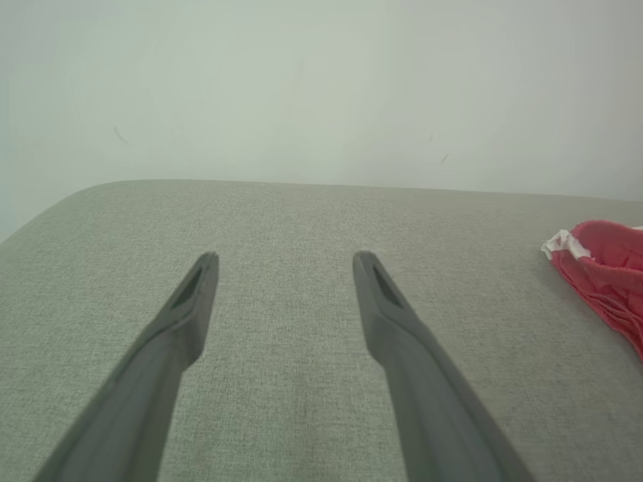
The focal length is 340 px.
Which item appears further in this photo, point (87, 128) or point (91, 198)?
point (87, 128)

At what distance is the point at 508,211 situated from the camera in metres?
0.424

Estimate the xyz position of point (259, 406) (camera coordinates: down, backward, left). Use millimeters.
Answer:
(97, -191, 36)

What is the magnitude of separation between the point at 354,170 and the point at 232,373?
50.2cm

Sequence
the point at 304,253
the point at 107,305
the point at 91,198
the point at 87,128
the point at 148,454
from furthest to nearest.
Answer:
the point at 87,128 → the point at 91,198 → the point at 304,253 → the point at 107,305 → the point at 148,454

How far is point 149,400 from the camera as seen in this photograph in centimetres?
6.1

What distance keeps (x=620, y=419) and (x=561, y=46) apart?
58.9 cm

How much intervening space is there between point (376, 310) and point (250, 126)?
563 mm

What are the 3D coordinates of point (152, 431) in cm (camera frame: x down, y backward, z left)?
(3.7, -6.0, 3.3)

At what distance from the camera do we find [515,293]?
284 mm

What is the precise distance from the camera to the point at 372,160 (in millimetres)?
636

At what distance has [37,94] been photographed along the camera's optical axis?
1.743ft

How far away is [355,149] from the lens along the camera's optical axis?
2.050ft

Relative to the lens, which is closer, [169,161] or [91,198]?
[91,198]

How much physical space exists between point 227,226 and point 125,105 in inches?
15.33

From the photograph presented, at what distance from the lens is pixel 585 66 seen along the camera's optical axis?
58.9 centimetres

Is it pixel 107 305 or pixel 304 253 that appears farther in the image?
pixel 304 253

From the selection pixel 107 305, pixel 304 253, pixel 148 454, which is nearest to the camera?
pixel 148 454

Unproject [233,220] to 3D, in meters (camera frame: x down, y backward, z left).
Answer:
(-0.022, -0.352, 0.094)

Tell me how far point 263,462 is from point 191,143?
0.557 m

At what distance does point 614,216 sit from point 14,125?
3.111 feet

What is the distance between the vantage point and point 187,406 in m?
0.185

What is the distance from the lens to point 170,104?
56.0 centimetres
